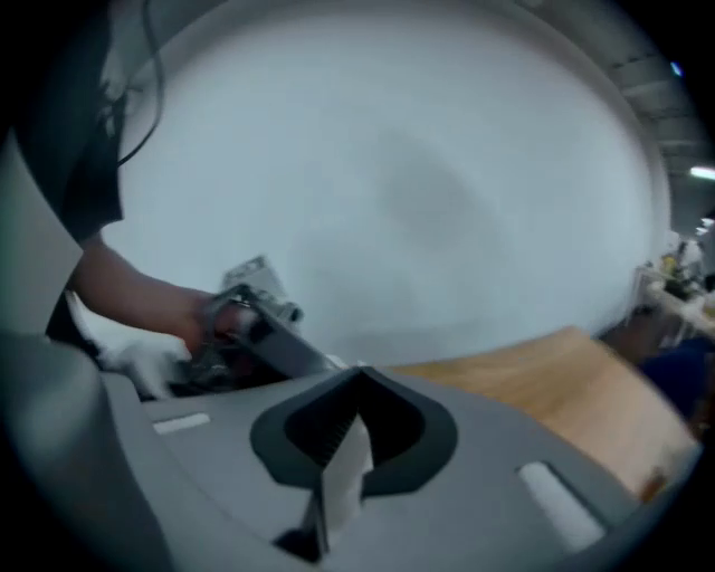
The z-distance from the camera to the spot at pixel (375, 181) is 50 cm.
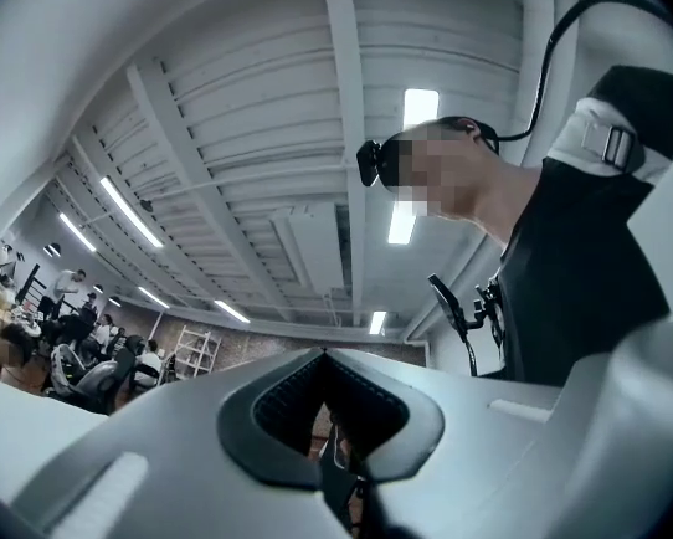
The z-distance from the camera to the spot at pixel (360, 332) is 459 cm.
